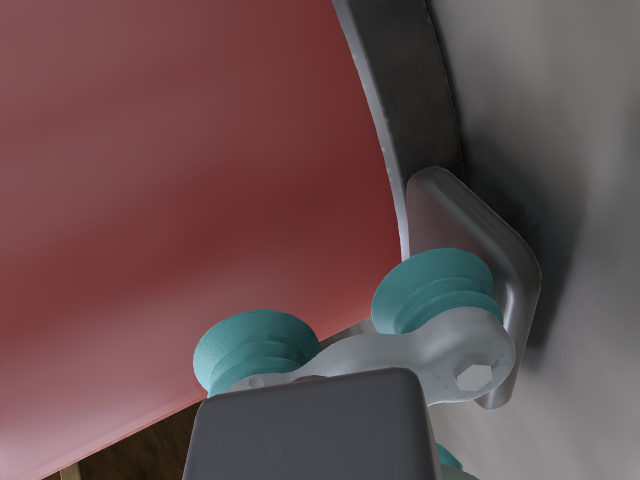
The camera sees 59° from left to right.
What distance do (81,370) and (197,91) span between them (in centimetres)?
9.2

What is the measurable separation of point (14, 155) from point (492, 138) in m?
0.13

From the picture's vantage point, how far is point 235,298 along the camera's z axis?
7.11 inches

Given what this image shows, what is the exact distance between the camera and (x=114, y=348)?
0.17 meters

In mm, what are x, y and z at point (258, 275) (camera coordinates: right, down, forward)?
(-20, 11, 179)

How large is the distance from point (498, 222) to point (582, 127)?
0.03 m

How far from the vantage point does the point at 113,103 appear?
0.485ft

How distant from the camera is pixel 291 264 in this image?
0.18 meters

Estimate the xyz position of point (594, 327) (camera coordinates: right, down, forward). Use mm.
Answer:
(76, 24, 155)

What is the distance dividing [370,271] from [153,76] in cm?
9.8

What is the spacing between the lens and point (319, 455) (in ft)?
0.22

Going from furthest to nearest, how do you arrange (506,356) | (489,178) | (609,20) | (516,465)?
(516,465)
(489,178)
(506,356)
(609,20)

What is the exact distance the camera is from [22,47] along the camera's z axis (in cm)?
14.4

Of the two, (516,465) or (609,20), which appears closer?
(609,20)

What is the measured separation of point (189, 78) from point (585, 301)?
123 mm

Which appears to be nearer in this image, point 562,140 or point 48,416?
point 562,140

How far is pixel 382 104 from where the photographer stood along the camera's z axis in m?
0.16

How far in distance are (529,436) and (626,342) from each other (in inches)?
4.45

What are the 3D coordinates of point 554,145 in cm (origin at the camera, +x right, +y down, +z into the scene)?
(5.7, -2.3, 13.7)

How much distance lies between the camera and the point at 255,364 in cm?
12.8

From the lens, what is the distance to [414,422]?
2.68 inches

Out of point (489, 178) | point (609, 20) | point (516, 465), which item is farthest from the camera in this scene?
point (516, 465)

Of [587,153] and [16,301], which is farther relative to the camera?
[16,301]
